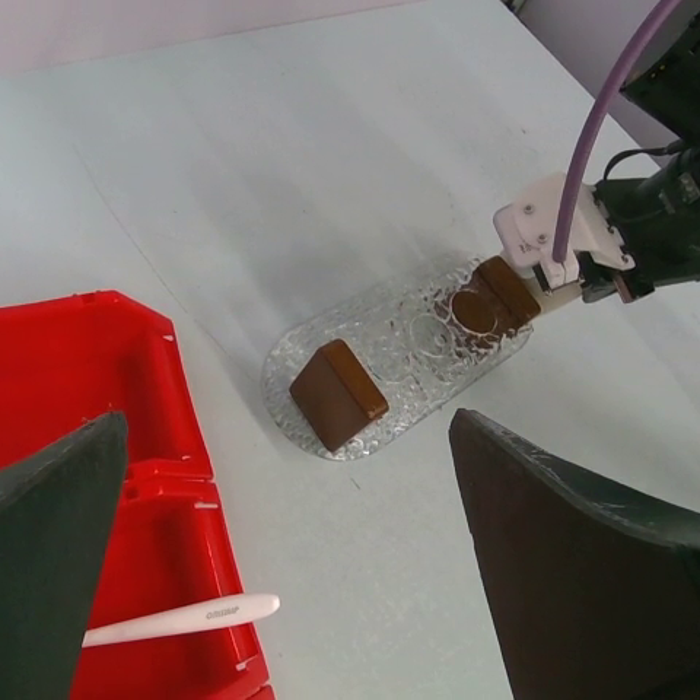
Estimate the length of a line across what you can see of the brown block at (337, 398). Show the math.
Actual size ~ 5.7 cm
Opposite edges: (310, 360), (360, 430)
Apparent size = sqrt((360 - 310)**2 + (430 - 360)**2) = 86 px
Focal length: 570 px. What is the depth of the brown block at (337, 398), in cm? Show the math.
Distance from the camera = focal length * actual size / apparent size = 570 * 5.7 / 86 = 37.8 cm
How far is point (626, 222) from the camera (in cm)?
34.5
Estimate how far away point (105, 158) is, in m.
0.491
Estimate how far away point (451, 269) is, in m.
0.549
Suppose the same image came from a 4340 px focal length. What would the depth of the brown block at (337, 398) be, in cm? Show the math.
Distance from the camera = focal length * actual size / apparent size = 4340 * 5.7 / 86 = 287.7 cm
